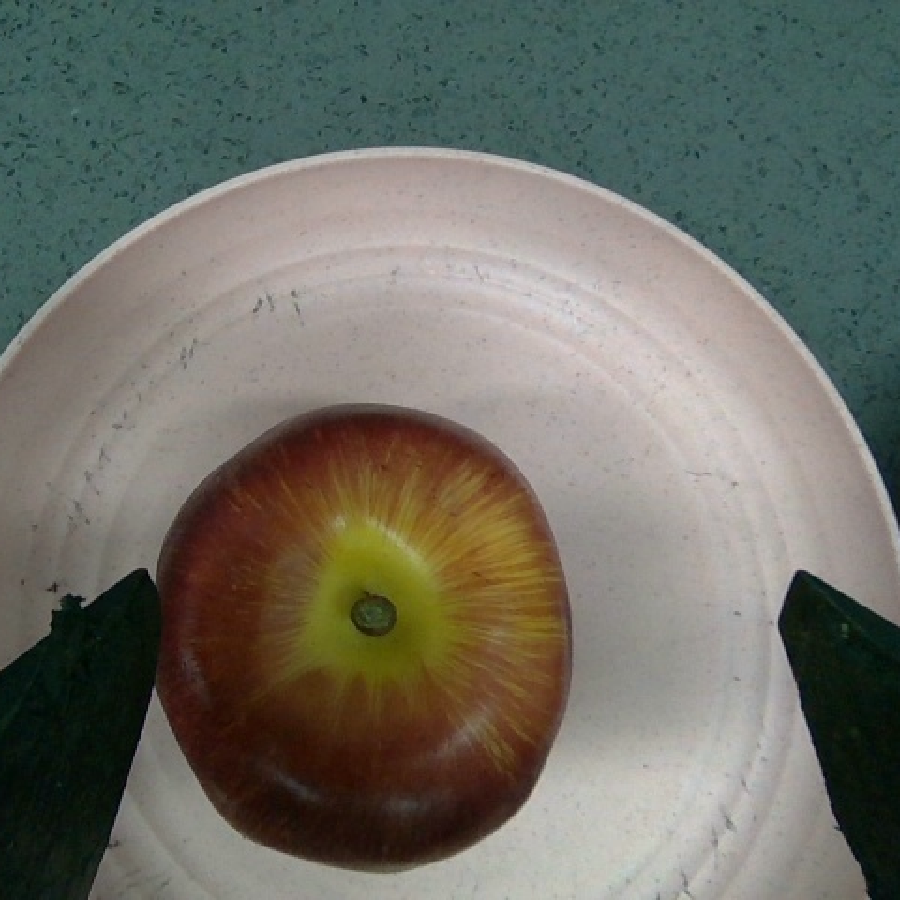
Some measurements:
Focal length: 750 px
**Question:** How far vertically does the plate at (490, 291) sit from the gripper's forward line, in the gripper's own frame?
**Answer:** Up by 6 mm

**Question:** what in-plane offset gets the end effector aligned with the apple at (364, 664) in the wrist cam view
**Answer:** Left by 15 mm, then down by 15 mm

**Question:** What is the forward (approach-axis) distance from the jaw tips to the plate at (490, 291)?
**Answer:** About 116 mm

**Question:** The plate at (490, 291) on the left side of the tool? (yes/no)
**Answer:** No

